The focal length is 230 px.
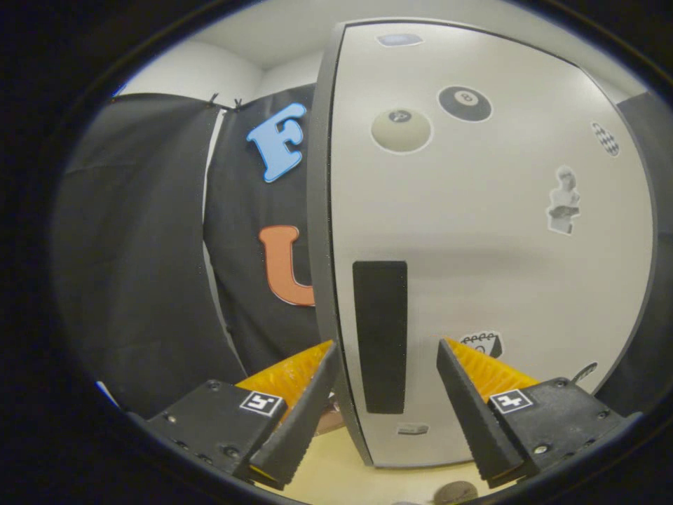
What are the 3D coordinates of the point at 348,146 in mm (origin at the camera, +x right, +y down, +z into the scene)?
(6, -89, 154)

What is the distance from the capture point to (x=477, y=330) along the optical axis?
13.9 cm

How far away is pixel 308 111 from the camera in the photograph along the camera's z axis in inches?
29.46

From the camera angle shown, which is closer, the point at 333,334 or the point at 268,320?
the point at 333,334

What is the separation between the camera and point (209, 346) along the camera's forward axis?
31.70 inches

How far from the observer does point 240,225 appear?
2.716 feet

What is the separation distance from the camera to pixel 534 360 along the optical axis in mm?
124

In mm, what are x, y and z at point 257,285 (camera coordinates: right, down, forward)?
(-292, 134, 801)

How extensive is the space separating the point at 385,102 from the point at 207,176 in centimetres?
100.6

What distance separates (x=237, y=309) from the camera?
860 millimetres

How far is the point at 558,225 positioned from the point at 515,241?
4.5 cm

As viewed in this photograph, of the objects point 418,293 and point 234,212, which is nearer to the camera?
point 418,293

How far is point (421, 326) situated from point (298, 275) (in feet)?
2.023

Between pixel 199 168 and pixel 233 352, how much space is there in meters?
0.933

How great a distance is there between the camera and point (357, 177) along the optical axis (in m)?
0.155

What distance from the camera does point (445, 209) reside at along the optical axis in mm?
139

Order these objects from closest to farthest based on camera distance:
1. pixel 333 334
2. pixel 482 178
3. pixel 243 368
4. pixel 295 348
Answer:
pixel 482 178 → pixel 333 334 → pixel 295 348 → pixel 243 368

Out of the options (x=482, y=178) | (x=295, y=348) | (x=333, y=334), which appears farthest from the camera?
(x=295, y=348)

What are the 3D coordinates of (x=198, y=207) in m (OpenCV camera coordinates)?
(-0.597, -0.217, 0.838)

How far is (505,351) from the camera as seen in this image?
5.24 inches

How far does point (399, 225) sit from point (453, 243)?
0.040 m

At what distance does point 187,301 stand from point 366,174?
0.926m
